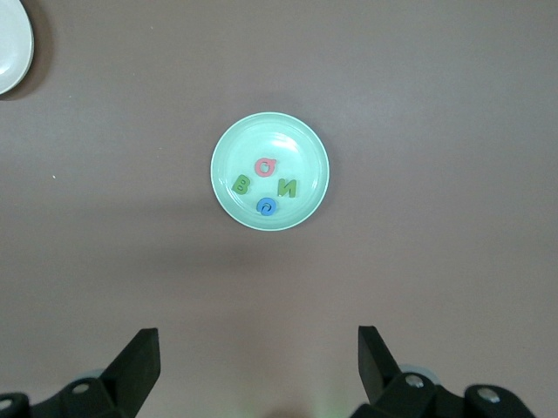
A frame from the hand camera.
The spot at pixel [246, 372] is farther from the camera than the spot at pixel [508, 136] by 0.09 m.
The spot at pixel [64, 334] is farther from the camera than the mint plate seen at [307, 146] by 0.09 m.
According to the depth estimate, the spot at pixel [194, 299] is 0.63 m from the camera.
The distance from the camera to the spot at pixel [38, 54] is 0.56 m.
